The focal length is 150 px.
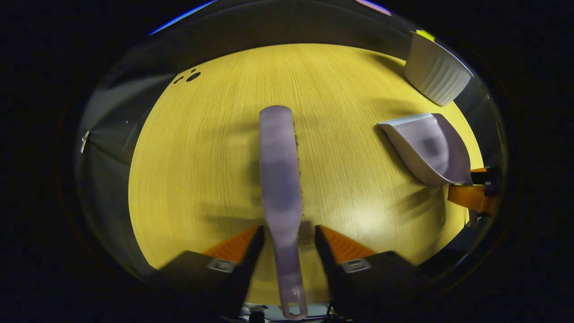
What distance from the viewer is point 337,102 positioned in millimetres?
200

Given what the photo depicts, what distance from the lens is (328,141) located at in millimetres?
179

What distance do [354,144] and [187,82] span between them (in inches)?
18.14

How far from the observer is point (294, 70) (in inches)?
9.30

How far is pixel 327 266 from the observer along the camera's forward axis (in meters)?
0.079

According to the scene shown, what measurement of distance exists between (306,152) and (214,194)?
0.438ft

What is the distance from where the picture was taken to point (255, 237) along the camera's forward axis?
0.114m

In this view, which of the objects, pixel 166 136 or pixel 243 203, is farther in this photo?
pixel 166 136

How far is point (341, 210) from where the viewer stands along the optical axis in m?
0.150

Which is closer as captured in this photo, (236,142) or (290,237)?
(290,237)

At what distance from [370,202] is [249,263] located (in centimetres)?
15.1

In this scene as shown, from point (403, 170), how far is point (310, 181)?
14.2cm

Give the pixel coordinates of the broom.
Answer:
(280, 179)

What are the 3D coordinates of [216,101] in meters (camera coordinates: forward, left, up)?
(0.222, 0.132, 0.132)

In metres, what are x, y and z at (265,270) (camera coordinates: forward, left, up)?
(0.128, 0.026, -0.147)

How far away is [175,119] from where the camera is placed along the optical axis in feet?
0.730

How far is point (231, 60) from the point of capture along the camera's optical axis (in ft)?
0.924

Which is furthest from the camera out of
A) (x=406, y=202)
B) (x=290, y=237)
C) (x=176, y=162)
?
(x=176, y=162)
